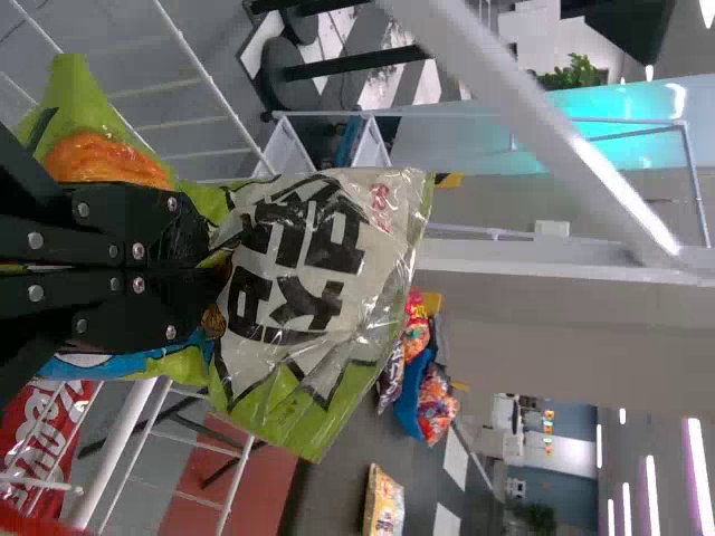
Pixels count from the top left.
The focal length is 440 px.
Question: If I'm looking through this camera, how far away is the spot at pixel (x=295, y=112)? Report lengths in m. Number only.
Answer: 1.99

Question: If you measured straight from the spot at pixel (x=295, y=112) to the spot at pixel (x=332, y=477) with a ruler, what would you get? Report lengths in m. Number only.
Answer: 1.57

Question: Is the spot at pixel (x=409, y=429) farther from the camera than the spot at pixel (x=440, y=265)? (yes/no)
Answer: Yes

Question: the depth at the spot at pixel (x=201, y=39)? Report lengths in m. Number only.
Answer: 1.61

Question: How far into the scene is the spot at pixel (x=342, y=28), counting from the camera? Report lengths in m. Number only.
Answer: 2.56

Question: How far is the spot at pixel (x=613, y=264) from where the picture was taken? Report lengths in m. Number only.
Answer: 0.23

